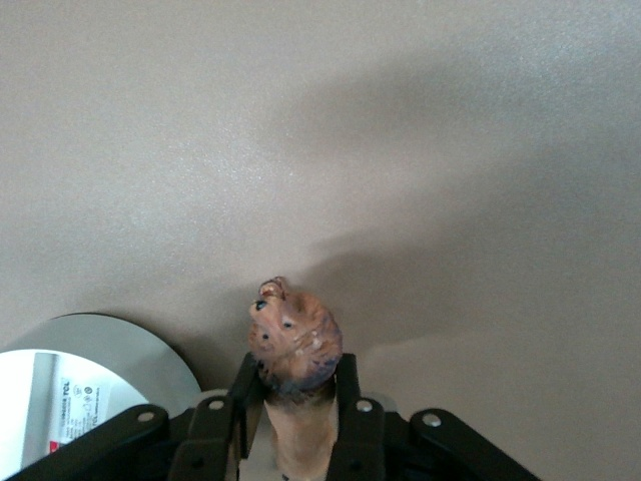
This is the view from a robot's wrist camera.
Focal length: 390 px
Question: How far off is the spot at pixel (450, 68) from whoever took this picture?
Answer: 6.6 in

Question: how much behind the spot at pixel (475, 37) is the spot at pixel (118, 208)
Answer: 1.0 in

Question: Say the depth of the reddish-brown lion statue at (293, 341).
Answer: 5.2 in

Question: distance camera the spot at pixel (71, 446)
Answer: 3.8 in

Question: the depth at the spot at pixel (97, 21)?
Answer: 6.7 in

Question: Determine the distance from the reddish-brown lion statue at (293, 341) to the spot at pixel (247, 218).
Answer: 3.1 in

